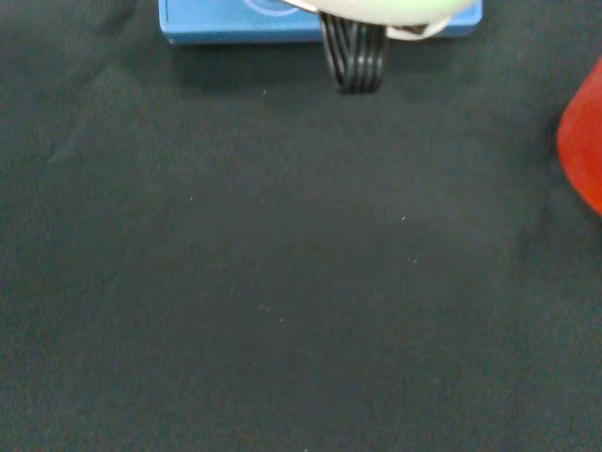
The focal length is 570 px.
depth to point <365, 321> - 25.1 centimeters
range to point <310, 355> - 24.5 centimeters
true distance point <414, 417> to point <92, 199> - 17.4 centimeters
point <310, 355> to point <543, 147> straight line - 15.3 centimeters
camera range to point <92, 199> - 27.1 centimeters
